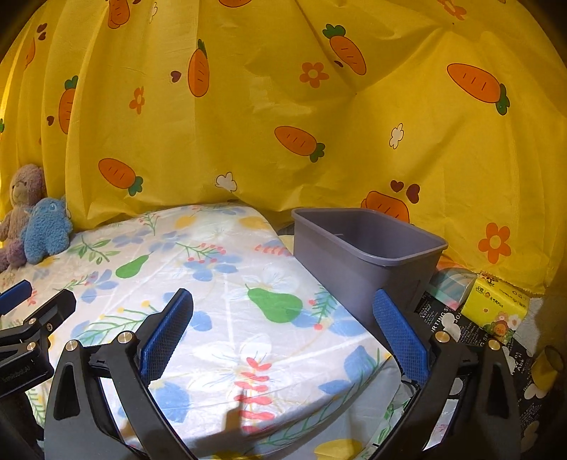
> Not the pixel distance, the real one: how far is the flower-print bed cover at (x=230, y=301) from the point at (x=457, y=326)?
Approximately 440 mm.
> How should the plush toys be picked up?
Grip them gently around the body, since they are soft and will squash.
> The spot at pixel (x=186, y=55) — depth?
About 360 mm.
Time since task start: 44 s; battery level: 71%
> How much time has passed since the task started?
44 seconds have passed since the task started.
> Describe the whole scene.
A surface covered with a white cloth printed with leaves and flowers has a grey bin at its right side and plush toys at the far left. A yellow sheet with carrots, flowers and hearts hangs behind it. More patterned items, including a yellow package, are at the right.
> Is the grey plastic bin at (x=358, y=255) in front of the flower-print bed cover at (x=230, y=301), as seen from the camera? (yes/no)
Yes
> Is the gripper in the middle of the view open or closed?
It is open.
